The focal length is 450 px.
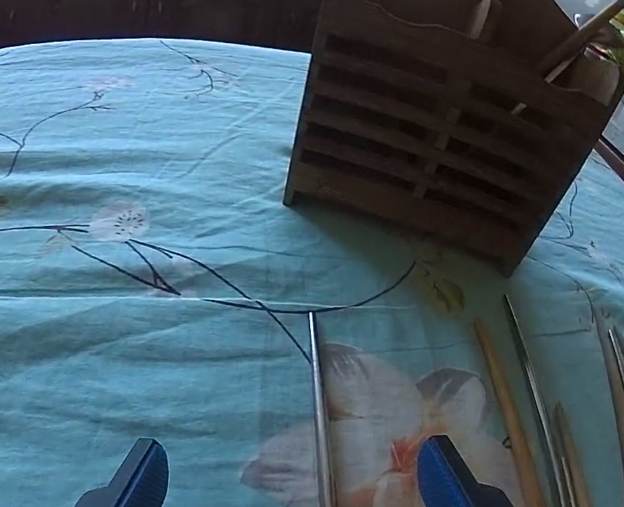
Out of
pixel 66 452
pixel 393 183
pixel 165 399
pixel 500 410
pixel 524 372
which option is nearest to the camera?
pixel 66 452

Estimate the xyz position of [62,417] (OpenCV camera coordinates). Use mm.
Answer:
(-88, 55, 135)

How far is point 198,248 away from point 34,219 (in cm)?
9.0

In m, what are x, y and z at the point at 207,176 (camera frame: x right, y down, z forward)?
(-0.060, -0.046, 0.259)

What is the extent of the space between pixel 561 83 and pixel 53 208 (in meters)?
0.29

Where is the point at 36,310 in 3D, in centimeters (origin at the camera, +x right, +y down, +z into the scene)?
(-11.5, 2.0, 16.4)

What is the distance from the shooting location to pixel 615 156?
539 mm

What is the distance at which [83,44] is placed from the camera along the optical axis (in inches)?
15.87

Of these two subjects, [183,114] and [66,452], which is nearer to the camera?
[66,452]

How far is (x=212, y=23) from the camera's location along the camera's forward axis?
112.5 cm

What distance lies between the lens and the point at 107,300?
0.18 metres

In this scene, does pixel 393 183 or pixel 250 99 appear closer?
pixel 393 183

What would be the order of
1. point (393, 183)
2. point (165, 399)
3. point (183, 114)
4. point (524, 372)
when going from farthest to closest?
point (183, 114) → point (393, 183) → point (524, 372) → point (165, 399)

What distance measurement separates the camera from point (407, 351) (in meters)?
0.20

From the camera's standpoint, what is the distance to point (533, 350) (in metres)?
0.22

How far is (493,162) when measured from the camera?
0.22 meters

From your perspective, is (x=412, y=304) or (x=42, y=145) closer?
(x=412, y=304)

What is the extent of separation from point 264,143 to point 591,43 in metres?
0.22

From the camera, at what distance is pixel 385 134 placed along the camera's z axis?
223 mm

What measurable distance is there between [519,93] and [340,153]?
0.320 feet

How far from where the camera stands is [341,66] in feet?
0.67

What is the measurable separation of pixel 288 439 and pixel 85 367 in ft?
0.27
